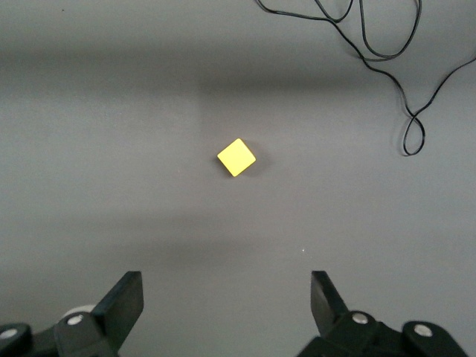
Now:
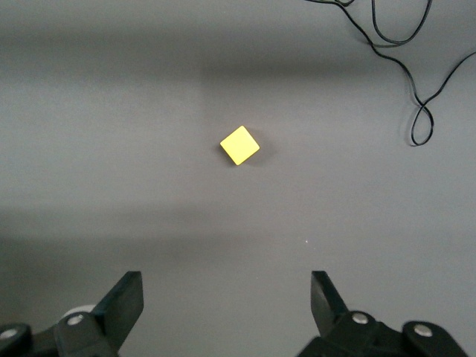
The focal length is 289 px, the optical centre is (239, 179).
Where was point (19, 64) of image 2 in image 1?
[23, 80]
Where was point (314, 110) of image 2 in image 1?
[309, 122]
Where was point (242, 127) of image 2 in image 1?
[238, 139]
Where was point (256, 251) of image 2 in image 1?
[254, 260]
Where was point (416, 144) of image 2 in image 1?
[408, 154]
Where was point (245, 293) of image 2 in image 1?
[244, 302]
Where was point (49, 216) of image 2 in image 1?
[50, 227]
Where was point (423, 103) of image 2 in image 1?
[414, 114]
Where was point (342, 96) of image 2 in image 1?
[335, 108]
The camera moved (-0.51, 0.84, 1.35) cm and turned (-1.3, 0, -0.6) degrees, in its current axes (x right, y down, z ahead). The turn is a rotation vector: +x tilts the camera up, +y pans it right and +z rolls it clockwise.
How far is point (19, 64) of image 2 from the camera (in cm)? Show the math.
Match in image 1: (23, 80)
Lens distortion: small
Corrected for the turn = (23, 80) rotated by (1.3, 0, 0.6) degrees = (22, 70)
Parallax in y = 70 - 64 = 6 px, too small to triangulate
Estimated depth ~ 54.0 cm
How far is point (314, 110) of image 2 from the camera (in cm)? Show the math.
Match in image 1: (309, 122)
Lens distortion: small
Corrected for the turn = (309, 122) rotated by (1.3, 0, 0.6) degrees = (310, 116)
Parallax in y = 116 - 110 = 6 px, too small to triangulate
Estimated depth ~ 53.4 cm
